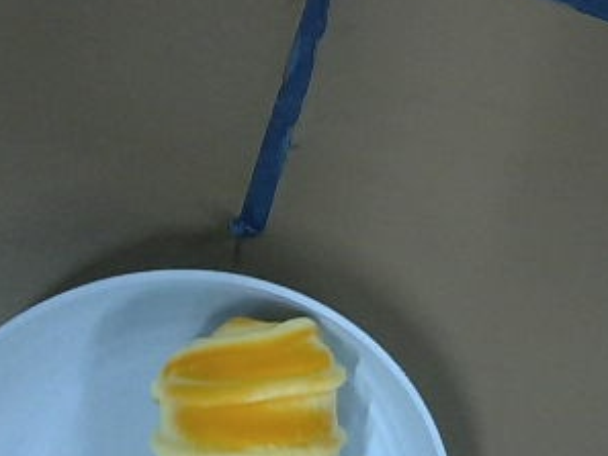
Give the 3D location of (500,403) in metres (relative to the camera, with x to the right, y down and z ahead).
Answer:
(0.078, 0.070, 0.374)

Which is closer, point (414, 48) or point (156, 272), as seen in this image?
point (156, 272)

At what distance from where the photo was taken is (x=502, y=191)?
0.365 metres

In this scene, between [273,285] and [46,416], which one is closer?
[273,285]

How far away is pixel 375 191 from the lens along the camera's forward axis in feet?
1.192

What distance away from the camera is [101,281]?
0.365 meters

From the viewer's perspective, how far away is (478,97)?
36.0 cm

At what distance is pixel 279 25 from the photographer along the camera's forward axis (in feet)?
1.166

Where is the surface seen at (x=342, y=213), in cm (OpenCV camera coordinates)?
(1.5, -0.5, 36.4)

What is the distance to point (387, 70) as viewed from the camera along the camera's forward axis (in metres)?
0.358

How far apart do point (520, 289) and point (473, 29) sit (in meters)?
0.103

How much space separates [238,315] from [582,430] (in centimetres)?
14.5

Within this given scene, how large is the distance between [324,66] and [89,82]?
0.278ft

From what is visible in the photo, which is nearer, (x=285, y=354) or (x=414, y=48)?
(x=285, y=354)

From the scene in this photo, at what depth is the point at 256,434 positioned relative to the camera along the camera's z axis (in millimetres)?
322

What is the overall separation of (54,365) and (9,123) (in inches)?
3.45

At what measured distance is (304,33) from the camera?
14.01 inches

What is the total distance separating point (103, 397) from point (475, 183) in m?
0.159

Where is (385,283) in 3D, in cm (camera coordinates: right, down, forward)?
(3.1, 2.1, 36.8)

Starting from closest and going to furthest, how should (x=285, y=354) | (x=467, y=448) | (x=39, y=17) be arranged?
(x=285, y=354)
(x=39, y=17)
(x=467, y=448)

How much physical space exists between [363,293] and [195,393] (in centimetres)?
7.9

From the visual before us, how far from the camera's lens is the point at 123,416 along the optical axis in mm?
366

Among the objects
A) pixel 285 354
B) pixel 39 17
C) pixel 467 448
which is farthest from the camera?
pixel 467 448
